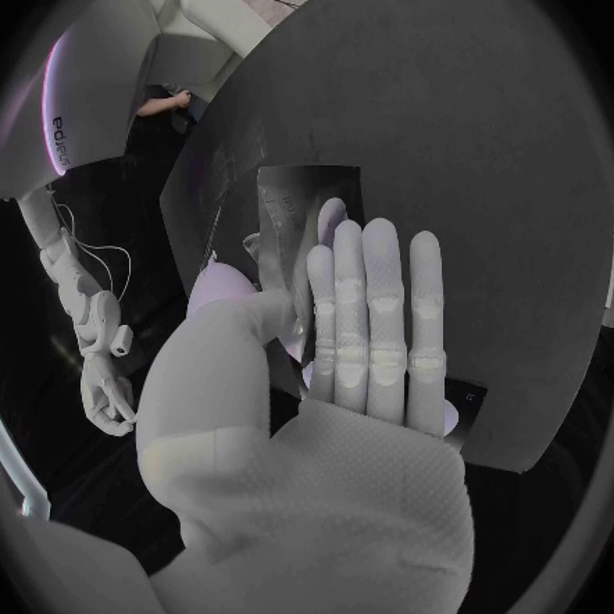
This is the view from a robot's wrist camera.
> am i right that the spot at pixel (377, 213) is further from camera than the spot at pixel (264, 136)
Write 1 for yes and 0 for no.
0
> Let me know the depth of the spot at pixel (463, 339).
19 centimetres
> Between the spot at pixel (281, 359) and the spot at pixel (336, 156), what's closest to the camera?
The spot at pixel (336, 156)
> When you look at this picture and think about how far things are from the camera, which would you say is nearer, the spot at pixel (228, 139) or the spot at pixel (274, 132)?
The spot at pixel (274, 132)
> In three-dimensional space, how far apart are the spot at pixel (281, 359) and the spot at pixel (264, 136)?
37 centimetres
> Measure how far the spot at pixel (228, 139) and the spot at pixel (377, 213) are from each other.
31 centimetres
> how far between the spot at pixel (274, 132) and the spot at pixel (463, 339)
36 centimetres
